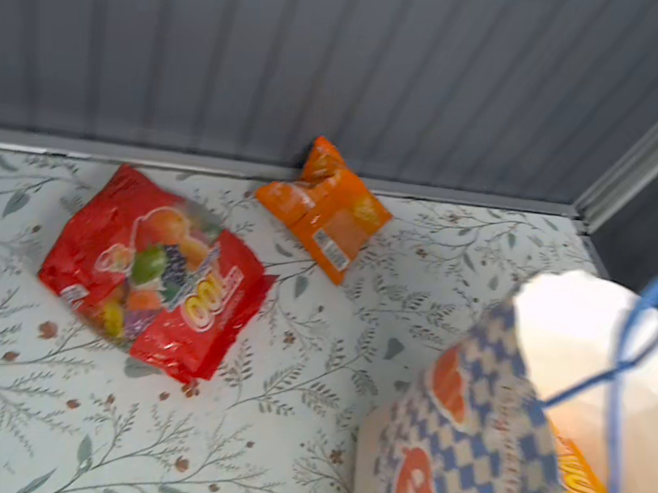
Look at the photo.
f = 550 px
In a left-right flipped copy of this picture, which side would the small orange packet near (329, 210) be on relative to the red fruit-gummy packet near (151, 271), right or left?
Left.
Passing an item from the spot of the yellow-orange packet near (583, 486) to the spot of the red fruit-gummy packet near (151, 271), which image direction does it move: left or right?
Left.
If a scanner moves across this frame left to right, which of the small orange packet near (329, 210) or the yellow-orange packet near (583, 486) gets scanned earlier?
The small orange packet.
